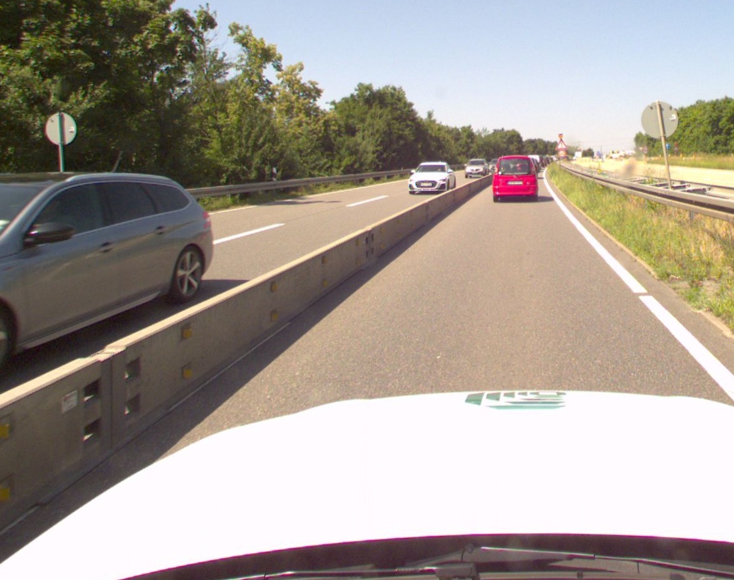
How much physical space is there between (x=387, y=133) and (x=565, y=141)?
16.4m

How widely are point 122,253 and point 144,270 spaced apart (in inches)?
13.6

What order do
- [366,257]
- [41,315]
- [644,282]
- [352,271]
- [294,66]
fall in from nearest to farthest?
[41,315] → [644,282] → [352,271] → [366,257] → [294,66]

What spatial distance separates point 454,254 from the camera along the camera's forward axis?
10.1 meters

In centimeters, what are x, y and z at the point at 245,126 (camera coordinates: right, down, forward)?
(-620, -843, 3368)

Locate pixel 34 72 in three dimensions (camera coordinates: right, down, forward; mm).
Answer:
(-9528, -6396, 19900)

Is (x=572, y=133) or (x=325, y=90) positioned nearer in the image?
(x=325, y=90)

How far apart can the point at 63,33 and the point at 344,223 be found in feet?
41.3

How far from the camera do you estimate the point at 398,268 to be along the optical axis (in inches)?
356

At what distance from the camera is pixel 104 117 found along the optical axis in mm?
23190

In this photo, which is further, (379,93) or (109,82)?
(379,93)

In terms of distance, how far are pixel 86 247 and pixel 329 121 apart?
144 ft

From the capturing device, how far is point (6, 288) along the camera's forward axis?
5508mm

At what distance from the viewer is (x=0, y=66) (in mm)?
18553

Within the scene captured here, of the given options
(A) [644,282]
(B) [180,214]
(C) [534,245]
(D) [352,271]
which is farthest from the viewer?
(C) [534,245]

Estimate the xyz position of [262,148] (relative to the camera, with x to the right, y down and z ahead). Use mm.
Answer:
(-5217, -7241, 33320)

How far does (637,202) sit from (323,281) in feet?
29.9

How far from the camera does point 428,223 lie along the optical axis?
15.0m

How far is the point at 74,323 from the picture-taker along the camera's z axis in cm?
593

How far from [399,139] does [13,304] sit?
177ft

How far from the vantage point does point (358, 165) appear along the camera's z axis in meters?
46.8

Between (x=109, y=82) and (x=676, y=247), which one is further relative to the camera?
(x=109, y=82)

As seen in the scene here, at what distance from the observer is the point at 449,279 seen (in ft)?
26.4
